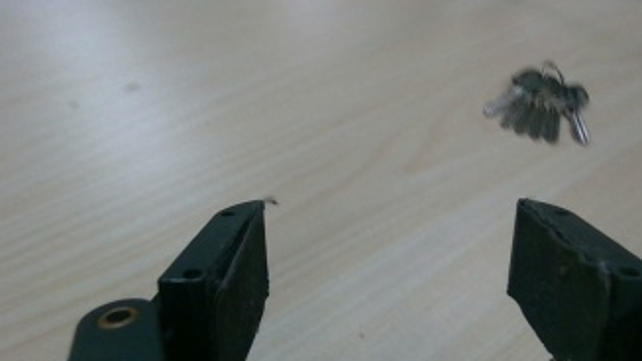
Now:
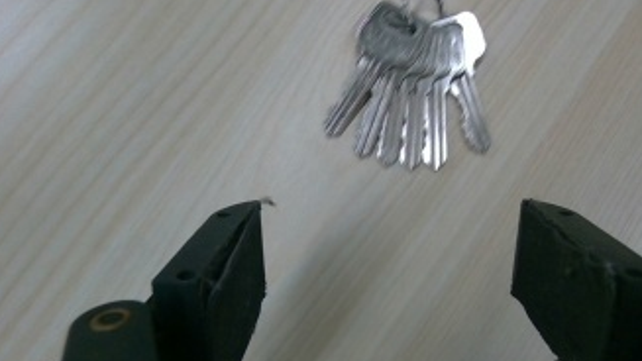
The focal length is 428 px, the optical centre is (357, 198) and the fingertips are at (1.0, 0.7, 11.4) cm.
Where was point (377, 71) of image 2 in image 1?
[524, 92]
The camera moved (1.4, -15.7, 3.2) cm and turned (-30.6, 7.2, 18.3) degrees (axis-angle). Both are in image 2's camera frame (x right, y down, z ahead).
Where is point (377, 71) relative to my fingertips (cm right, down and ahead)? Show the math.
Match in image 1: (524, 92)
Lens distortion: small
Corrected for the turn = (524, 92) rotated by (30.6, -7.2, -18.3) degrees = (416, -271)
Parallax in y = -271 − 71 = -342 px
Pixels from centre = -271 − 198 = -469 px
Depth = (focal length × move down − pixels from centre × move ahead) ÷ parallax = (428 × (-15.7) − (-469) × 3.2) ÷ (-342) = (-6719.6 − (-1500.8)) ÷ (-342) = -5218.8 ÷ (-342) = 15.3 cm
Right of the camera = (x − centre x) × depth ÷ focal length = (377 − 357) × 15.3 ÷ 428 = 0.7 cm
Down from the camera = (y − centre y) × depth ÷ focal length = (71 − 198) × 15.3 ÷ 428 = -4.5 cm
Offset = (right, down, depth) − fingertips = (0.7, -4.5, 15.3) − (1.0, 0.7, 11.4) = (-0.3, -5.2, 3.9) cm
Between the fingers? no
